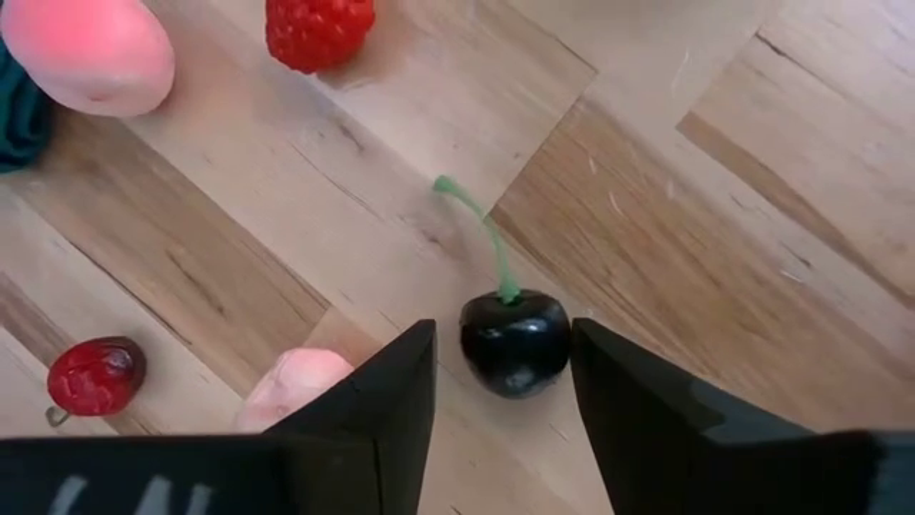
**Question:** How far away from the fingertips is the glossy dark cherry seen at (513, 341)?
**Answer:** 0.4 cm.

